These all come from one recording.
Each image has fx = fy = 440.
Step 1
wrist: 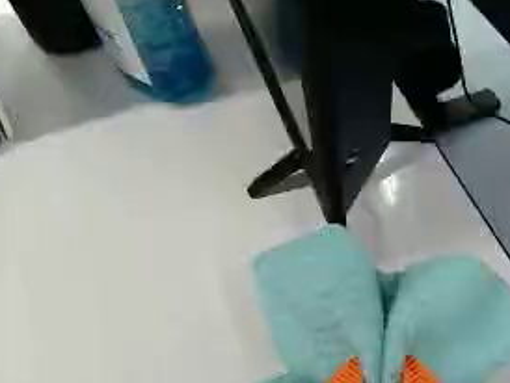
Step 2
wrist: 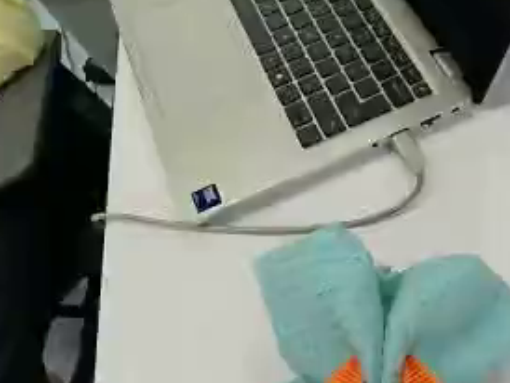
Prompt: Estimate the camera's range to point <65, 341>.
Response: 1152 mm

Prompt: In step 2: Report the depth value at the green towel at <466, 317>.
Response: 198 mm

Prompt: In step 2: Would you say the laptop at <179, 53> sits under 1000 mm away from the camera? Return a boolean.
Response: true

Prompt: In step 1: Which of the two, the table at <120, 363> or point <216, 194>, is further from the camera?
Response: point <216, 194>

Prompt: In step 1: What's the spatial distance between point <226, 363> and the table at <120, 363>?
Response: 69 mm

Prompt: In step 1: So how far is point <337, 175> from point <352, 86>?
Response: 46 mm

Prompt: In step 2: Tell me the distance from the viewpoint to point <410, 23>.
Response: 368 mm

